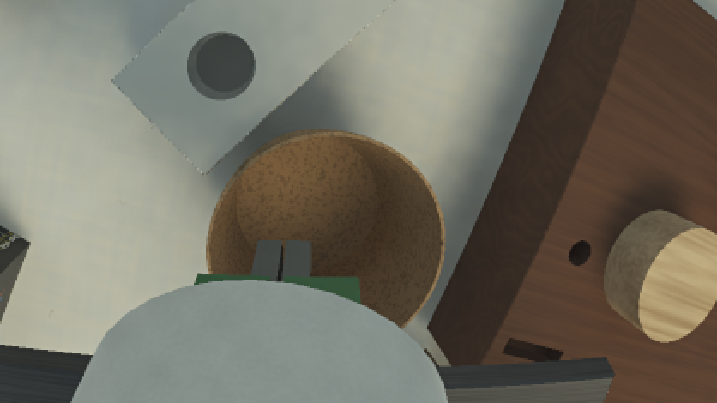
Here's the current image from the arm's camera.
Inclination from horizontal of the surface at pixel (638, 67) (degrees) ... 0
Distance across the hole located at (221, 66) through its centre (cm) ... 2.1
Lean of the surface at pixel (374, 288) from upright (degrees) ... 8
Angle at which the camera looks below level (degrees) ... 71
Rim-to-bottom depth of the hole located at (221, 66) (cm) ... 3.5
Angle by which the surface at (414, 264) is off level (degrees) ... 83
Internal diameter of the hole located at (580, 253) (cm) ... 1.0
